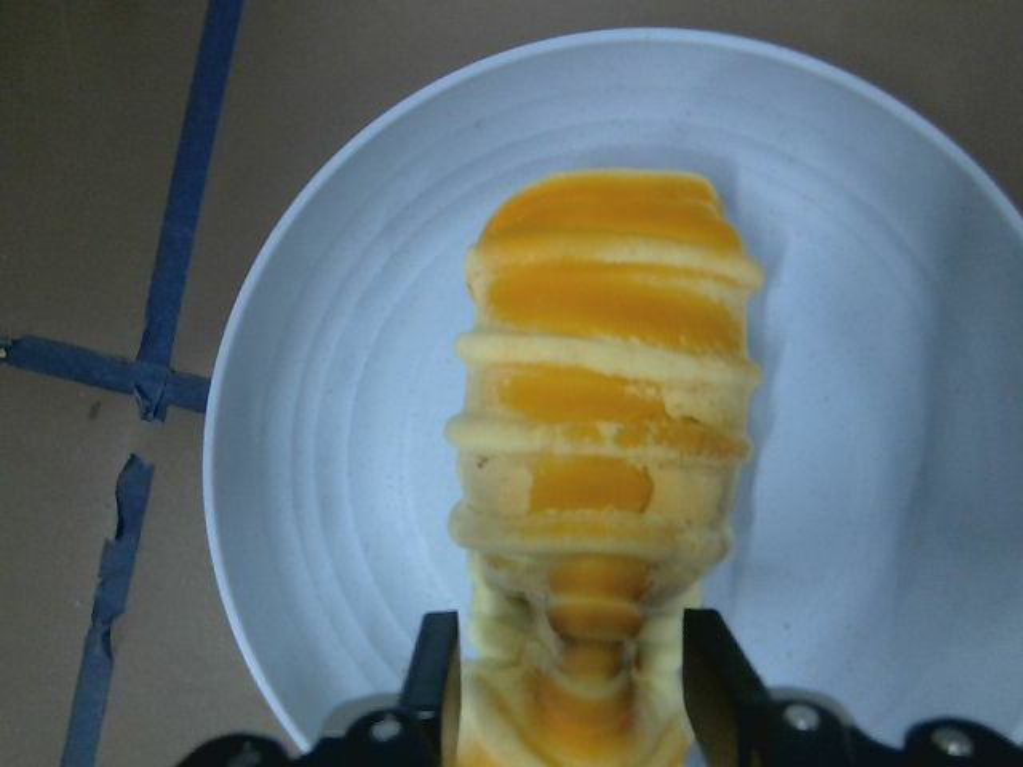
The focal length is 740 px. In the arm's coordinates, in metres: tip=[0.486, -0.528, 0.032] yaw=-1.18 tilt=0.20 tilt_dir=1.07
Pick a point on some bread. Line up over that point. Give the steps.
Bread: at (598, 435)
Where the gripper would land: (571, 656)
Offset right in the picture ≈ 0.007 m
Offset up in the picture ≈ 0.048 m
Picture right, in the arm's axes = (cos(yaw), sin(yaw)) = (cos(-1.18), sin(-1.18)) = (0.381, -0.925)
Picture up, in the arm's axes = (-sin(yaw), cos(yaw)) = (0.925, 0.381)
Move = offset right × picture right + offset up × picture up = 0.007 × (0.381, -0.925) + 0.048 × (0.925, 0.381) = (0.047, 0.012) m
New position = tip + move = (0.486, -0.528) + (0.047, 0.012) = (0.533, -0.516) m
Length of the move = √(0.047² + 0.012²) = 0.049 m
Already lined up (within 0.02 m)? 0.049 ≥ 0.02, so no
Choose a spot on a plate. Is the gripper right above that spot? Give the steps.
Plate: at (868, 587)
Where the gripper would land: (571, 656)
Offset right in the picture ≈ 0.071 m
Offset up in the picture ≈ 0.010 m
Picture right, in the arm's axes = (cos(yaw), sin(yaw)) = (cos(-1.18), sin(-1.18)) = (0.381, -0.925)
Picture up, in the arm's axes = (-sin(yaw), cos(yaw)) = (0.925, 0.381)
Move = offset right × picture right + offset up × picture up = 0.071 × (0.381, -0.925) + 0.010 × (0.925, 0.381) = (0.036, -0.062) m
New position = tip + move = (0.486, -0.528) + (0.036, -0.062) = (0.522, -0.590) m
Length of the move = √(0.036² + (-0.062)²) = 0.072 m
Lined up (within 0.02 m)? 0.072 ≥ 0.02, so no
